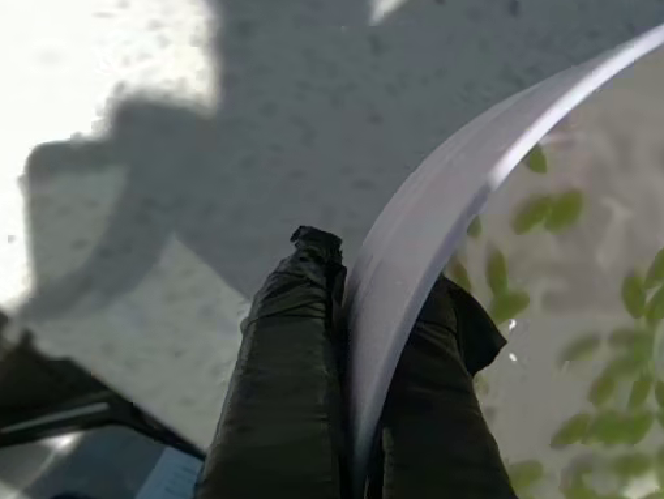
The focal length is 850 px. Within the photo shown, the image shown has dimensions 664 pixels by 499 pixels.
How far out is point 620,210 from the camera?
156 mm

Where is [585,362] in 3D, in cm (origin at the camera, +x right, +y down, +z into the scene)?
(4.6, 2.1, 15.9)

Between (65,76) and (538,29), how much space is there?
0.10m

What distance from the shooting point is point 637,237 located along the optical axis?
157 mm

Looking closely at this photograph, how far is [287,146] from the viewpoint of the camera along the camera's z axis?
19.3 centimetres

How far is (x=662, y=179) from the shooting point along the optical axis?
155mm

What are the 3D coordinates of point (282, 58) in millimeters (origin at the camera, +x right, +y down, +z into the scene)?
(-11, -41, 187)

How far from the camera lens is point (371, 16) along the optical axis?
0.622ft

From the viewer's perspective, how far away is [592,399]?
6.29 inches

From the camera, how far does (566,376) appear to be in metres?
0.16

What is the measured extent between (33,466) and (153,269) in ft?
2.22

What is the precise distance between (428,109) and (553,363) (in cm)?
6.9

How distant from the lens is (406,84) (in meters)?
0.20

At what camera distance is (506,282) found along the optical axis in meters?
0.15

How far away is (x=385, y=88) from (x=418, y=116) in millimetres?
10

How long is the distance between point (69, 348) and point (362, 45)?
95 mm

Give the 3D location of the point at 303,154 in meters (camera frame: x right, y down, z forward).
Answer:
(-0.007, -0.021, 0.194)
